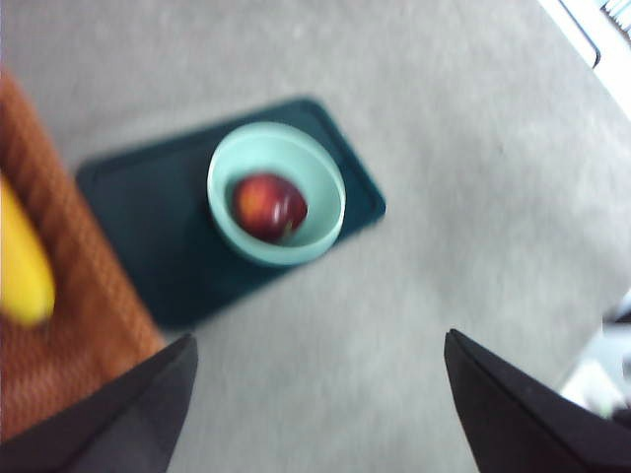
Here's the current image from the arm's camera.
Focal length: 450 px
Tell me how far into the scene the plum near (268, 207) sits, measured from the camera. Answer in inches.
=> 14.9 in
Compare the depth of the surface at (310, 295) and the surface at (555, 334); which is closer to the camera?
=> the surface at (310, 295)
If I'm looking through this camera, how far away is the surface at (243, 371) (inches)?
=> 14.5 in
